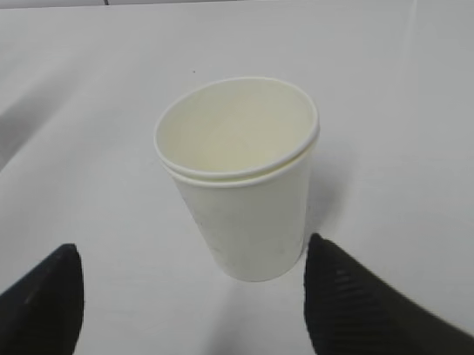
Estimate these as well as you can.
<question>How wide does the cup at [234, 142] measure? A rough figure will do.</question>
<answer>The cup at [234, 142] is roughly 66 millimetres across.</answer>
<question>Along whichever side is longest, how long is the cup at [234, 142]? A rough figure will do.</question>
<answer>The estimate for the length of the cup at [234, 142] is 101 millimetres.</answer>
